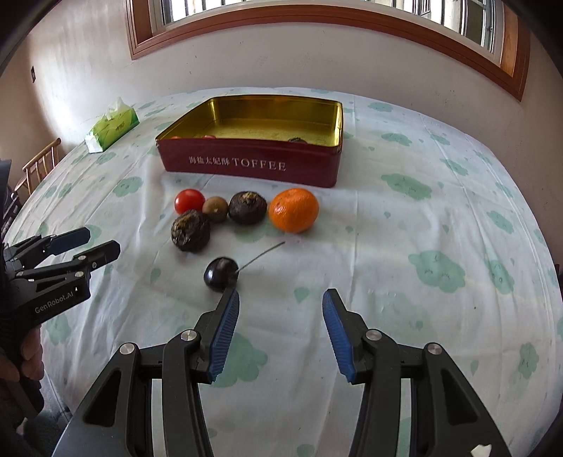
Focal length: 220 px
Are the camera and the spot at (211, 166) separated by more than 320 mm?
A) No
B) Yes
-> A) No
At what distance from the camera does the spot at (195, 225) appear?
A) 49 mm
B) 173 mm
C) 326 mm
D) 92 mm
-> B) 173 mm
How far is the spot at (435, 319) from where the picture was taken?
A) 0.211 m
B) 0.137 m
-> B) 0.137 m
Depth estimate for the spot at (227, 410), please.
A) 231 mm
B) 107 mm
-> B) 107 mm
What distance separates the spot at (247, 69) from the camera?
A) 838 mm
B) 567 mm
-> B) 567 mm
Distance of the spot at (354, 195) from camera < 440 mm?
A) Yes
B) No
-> A) Yes
